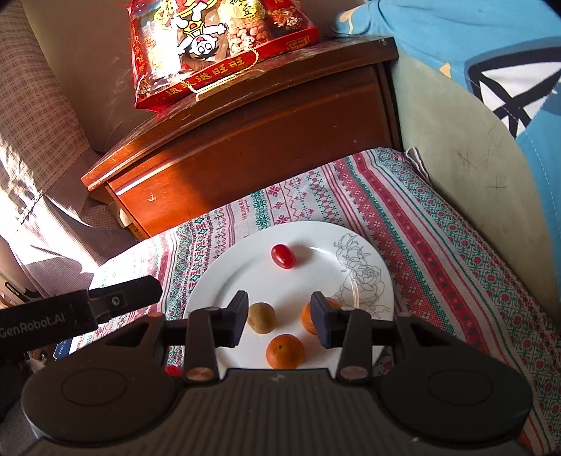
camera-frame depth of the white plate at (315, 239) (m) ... 0.271
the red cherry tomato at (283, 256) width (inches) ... 0.8
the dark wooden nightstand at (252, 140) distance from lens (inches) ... 12.9
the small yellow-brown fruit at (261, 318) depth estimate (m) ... 0.210
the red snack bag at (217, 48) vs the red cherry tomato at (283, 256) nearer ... red cherry tomato
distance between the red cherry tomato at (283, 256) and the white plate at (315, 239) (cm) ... 4.0
